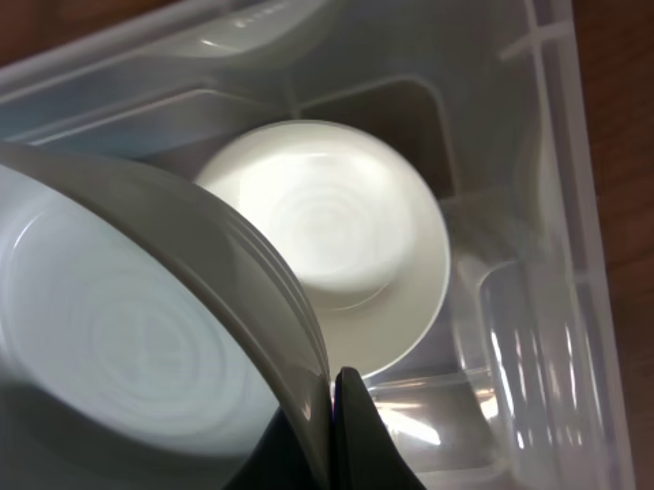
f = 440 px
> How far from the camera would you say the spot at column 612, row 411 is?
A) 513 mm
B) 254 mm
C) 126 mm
B
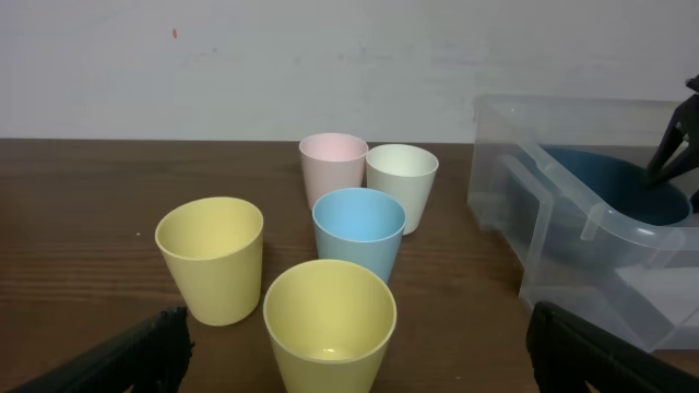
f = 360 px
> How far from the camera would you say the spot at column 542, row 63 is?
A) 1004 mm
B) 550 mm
B
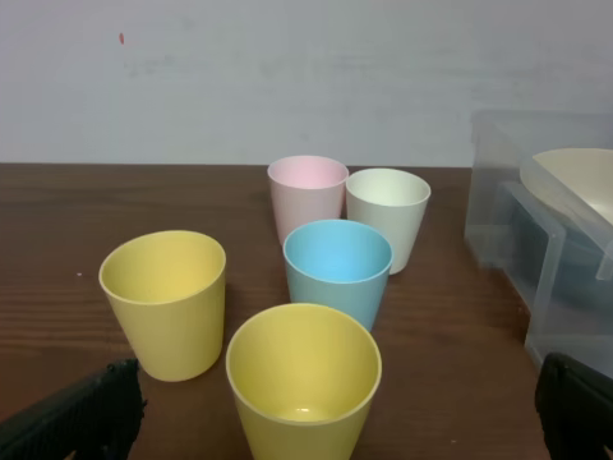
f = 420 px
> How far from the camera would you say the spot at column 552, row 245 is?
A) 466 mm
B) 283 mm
B
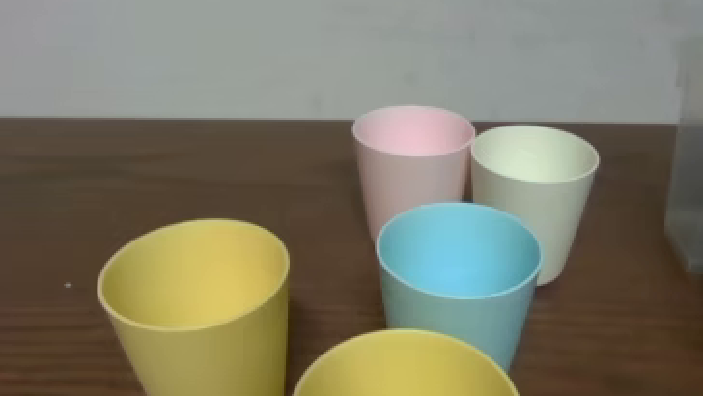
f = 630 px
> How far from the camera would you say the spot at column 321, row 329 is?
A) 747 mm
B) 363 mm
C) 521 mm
B
